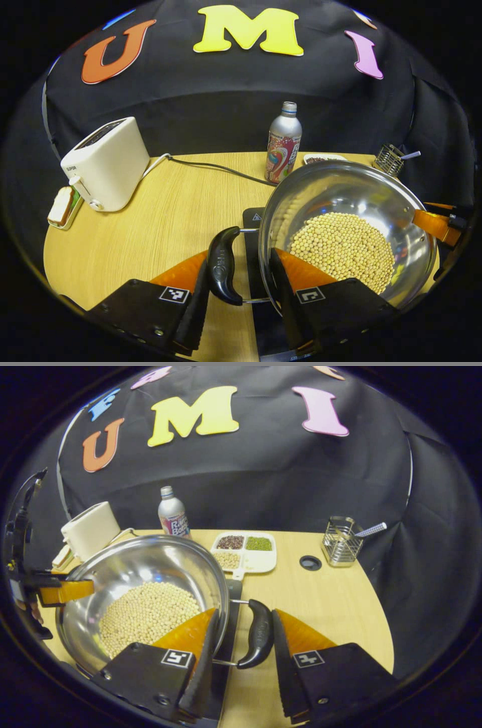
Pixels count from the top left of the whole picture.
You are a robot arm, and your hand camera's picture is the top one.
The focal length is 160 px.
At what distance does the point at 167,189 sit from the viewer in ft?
1.05

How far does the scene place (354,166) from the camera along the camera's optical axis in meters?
0.19

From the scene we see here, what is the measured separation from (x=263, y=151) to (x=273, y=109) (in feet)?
0.58

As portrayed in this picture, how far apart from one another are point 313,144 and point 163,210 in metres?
0.56

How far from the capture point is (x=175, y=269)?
0.328 ft

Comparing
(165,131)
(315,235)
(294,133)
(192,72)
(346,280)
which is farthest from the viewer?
(165,131)

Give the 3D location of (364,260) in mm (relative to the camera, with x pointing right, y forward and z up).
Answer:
(169, 144, -125)

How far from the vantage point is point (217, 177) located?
1.164 ft

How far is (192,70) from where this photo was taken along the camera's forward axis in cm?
35.7

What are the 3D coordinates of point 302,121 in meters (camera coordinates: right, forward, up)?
(0.217, 0.508, 0.245)

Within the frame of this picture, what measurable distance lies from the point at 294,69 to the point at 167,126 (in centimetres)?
46.6

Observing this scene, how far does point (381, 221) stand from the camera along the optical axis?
179 millimetres

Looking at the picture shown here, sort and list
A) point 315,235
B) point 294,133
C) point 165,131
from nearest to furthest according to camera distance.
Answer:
point 315,235
point 294,133
point 165,131

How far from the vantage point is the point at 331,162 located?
0.19 metres

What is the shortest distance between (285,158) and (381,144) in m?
0.67

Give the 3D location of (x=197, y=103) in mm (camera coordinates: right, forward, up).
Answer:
(-136, 436, 273)

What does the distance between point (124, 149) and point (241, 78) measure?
0.39 meters

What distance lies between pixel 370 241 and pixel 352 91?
0.60 metres

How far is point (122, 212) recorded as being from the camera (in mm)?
263

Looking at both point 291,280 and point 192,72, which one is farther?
point 192,72

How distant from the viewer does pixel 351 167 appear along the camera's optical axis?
18.6 centimetres

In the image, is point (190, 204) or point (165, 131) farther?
point (165, 131)

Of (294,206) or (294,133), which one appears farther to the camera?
(294,133)
